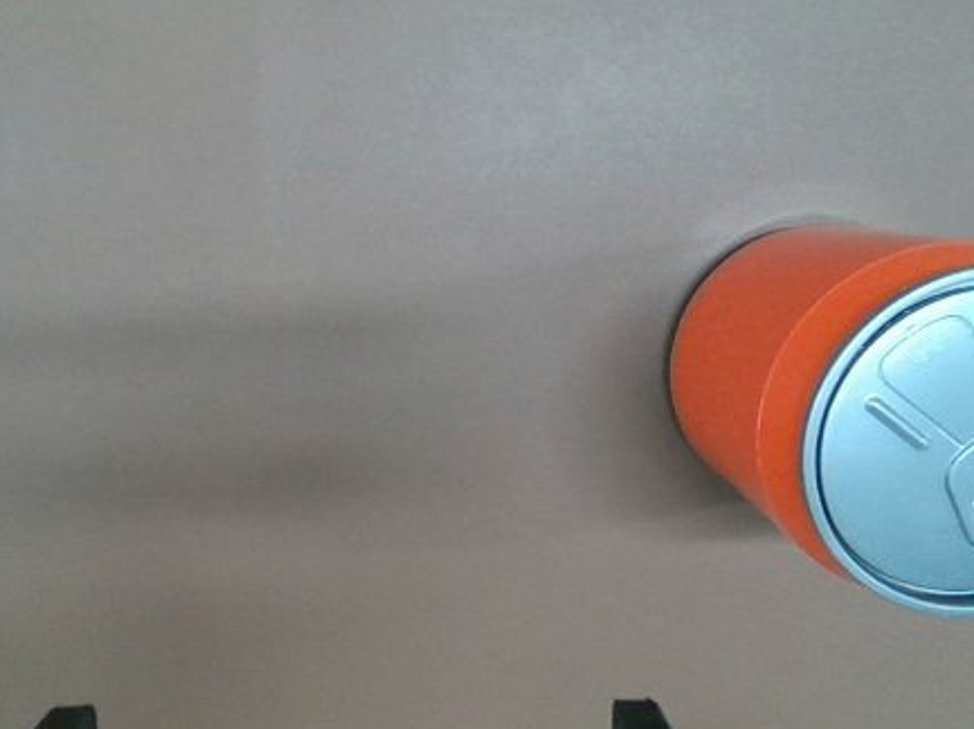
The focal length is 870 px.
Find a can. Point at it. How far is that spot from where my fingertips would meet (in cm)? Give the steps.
Where the fingertips would meet: at (357, 714), depth ≈ 16.4 cm
Can: at (912, 399), depth ≈ 38.6 cm
Ahead = object depth − fingertip depth = 38.6 − 16.4 = 22.2 cm
Right of the fingertips ≈ 23.3 cm
Down from the fingertips ≈ -5.9 cm
Straight-line distance = √(ahead² + right² + down²) = √(22.2² + 23.3² + (-5.9)²) = 32.7 cm
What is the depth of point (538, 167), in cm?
56.5
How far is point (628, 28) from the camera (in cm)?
54.4
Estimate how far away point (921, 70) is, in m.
0.544
